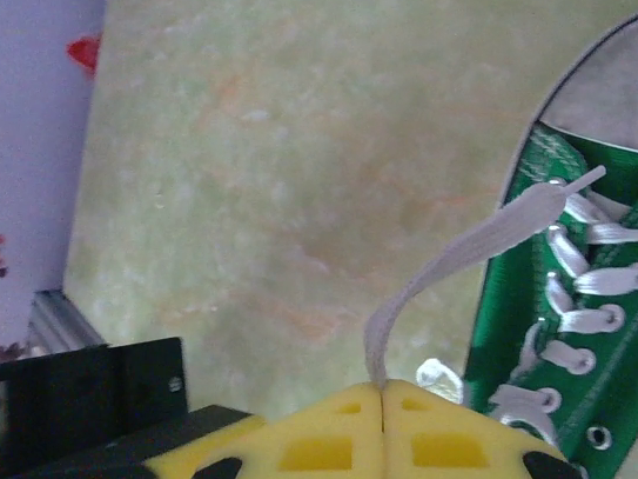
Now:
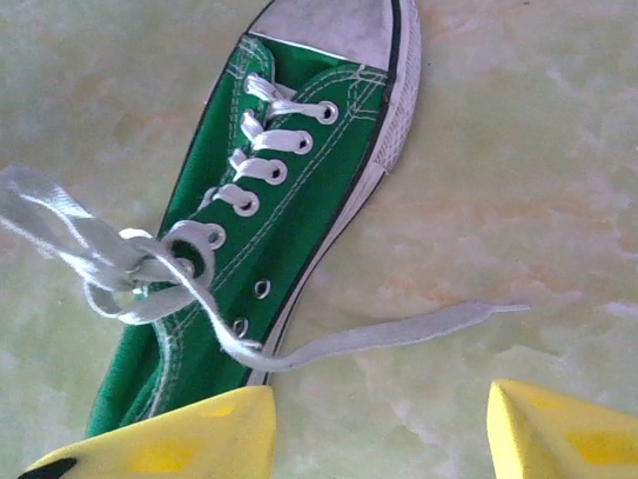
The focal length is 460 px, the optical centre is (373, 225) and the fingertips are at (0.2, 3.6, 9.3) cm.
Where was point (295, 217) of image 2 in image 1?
[635, 358]
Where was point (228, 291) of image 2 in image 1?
[565, 448]
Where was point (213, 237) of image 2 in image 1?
[546, 401]
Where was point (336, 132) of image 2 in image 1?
out of view
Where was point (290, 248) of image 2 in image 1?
[632, 396]
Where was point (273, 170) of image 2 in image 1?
[607, 318]
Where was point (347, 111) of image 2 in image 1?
out of view
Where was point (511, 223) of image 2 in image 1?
out of view
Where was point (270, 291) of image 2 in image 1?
[612, 442]
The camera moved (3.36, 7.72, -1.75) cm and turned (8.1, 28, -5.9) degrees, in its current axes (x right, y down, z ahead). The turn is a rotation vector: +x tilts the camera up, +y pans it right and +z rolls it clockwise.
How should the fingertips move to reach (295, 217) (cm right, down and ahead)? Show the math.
Same point in image 1: (635, 358)
Lens distortion: small
Without the rotation = (635, 358) rotated by (-8.1, -28, 5.9) degrees = (376, 424)
Parallax in y = 424 − 217 = 207 px
Pixels from centre = 424 − 225 = 199 px
Depth = (focal length × move down − pixels from centre × move ahead) / parallax = (460 × 7.72 − 199 × (-1.75)) / 207 = (3551.2 − (-348.25)) / 207 = 3899.45 / 207 = 18.8 cm
Right of the camera = (x − centre x) × depth / focal length = (295 − 373) × 18.8 / 460 = -3.2 cm
Down from the camera = (y − centre y) × depth / focal length = (217 − 225) × 18.8 / 460 = -0.3 cm
From the fingertips = (right, down, depth) − fingertips = (-3.2, -0.3, 18.8) − (0.2, 3.6, 9.3) = (-3.4, -3.9, 9.5) cm
Would the fingertips close on that exact spot? no
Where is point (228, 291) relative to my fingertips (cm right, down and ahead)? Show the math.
Same point in image 1: (565, 448)
Lens distortion: small
Without the rotation = (565, 448) rotated by (-8.1, -28, 5.9) degrees = (308, 524)
Parallax in y = 524 − 291 = 233 px
Pixels from centre = 524 − 225 = 299 px
Depth = (focal length × move down − pixels from centre × move ahead) / parallax = (460 × 7.72 − 299 × (-1.75)) / 233 = (3551.2 − (-523.25)) / 233 = 4074.45 / 233 = 17.5 cm
Right of the camera = (x − centre x) × depth / focal length = (228 − 373) × 17.5 / 460 = -5.5 cm
Down from the camera = (y − centre y) × depth / focal length = (291 − 225) × 17.5 / 460 = 2.5 cm
From the fingertips = (right, down, depth) − fingertips = (-5.5, 2.5, 17.5) − (0.2, 3.6, 9.3) = (-5.7, -1.1, 8.2) cm
Would the fingertips close on that exact spot? no
